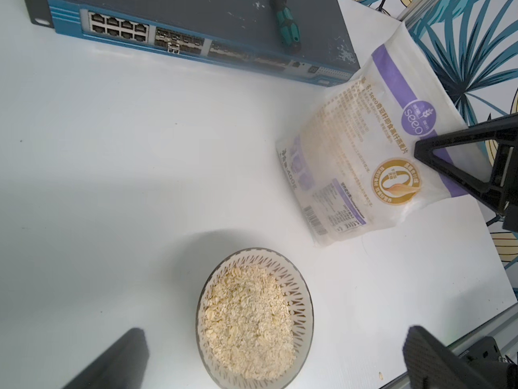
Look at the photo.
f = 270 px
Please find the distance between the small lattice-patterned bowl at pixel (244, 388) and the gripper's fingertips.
6.6 in
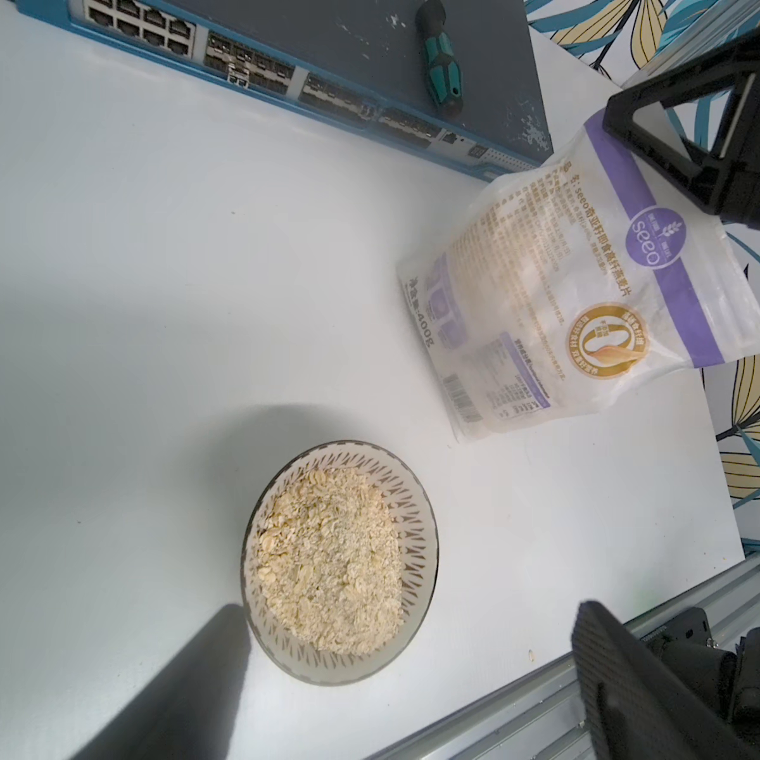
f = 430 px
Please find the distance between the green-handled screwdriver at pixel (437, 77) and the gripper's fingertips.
15.1 in
